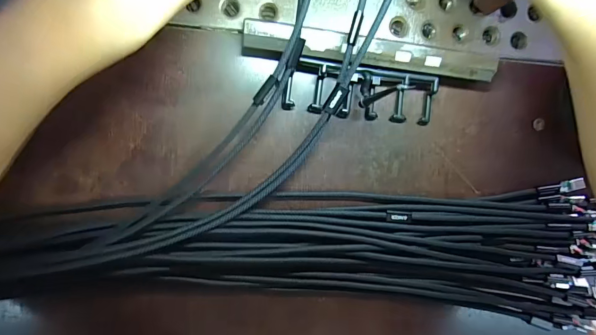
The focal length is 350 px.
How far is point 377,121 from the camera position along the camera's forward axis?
10.33 inches

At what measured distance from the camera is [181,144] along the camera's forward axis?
24.8cm

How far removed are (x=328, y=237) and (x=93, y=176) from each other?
0.17 m

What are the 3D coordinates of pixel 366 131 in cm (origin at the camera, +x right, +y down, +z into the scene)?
(5.1, -2.6, 26.3)

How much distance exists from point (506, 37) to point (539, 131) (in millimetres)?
79

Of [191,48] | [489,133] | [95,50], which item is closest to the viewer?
[95,50]

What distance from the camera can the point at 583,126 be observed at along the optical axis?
209mm

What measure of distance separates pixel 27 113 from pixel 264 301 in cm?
19.1

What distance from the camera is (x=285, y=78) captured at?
220 mm

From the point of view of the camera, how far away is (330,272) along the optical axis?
25.8cm

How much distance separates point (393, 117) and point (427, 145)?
35 mm

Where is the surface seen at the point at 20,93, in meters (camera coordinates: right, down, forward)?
(-0.112, -0.030, 0.142)

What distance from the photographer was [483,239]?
27.0 cm

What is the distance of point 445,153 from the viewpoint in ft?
0.89

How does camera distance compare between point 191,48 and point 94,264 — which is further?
point 191,48

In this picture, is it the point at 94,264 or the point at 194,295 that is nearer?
the point at 94,264

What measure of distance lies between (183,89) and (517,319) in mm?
316

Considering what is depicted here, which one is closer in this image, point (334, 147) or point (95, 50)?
point (95, 50)

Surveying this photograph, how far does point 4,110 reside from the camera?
0.462 feet

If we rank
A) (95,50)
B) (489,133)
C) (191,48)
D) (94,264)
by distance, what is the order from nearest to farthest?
1. (95,50)
2. (94,264)
3. (191,48)
4. (489,133)

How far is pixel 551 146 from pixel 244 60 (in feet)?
0.82

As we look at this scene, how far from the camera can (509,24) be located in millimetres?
273

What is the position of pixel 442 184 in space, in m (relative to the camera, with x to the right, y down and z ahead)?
(0.111, 0.013, 0.273)
